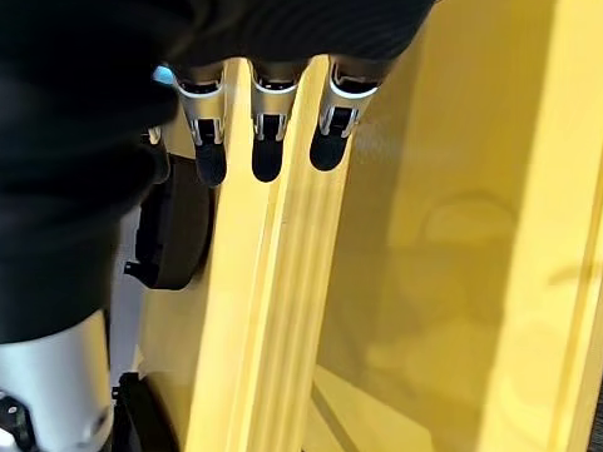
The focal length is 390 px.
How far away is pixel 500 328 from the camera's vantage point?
466mm

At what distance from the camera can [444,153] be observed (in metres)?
0.56

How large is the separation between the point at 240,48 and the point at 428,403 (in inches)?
22.03

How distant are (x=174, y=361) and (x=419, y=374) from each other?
34.4cm

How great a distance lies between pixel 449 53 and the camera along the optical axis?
0.57m

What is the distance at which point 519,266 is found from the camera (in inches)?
18.06

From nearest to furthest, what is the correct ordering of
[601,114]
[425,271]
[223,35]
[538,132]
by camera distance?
1. [223,35]
2. [601,114]
3. [538,132]
4. [425,271]

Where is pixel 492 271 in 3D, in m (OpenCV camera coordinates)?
(0.216, 0.053, 0.485)

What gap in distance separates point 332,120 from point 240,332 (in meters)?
0.16

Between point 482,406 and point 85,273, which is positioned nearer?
point 85,273

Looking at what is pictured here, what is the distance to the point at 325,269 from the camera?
9.75 inches

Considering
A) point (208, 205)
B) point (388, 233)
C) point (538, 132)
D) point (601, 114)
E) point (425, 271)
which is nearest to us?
point (208, 205)

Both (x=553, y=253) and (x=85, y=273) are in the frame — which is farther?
(x=553, y=253)

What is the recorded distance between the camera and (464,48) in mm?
555

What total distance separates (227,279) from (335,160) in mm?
156

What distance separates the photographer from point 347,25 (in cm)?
7.8

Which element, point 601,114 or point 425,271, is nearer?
point 601,114

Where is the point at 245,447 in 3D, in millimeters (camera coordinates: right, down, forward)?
(-34, 135, 233)

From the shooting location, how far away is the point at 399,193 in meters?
0.63

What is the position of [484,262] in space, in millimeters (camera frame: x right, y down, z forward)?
(212, 44, 495)

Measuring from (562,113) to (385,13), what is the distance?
0.45m

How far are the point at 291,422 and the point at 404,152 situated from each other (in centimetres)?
47.5

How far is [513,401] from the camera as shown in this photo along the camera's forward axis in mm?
444
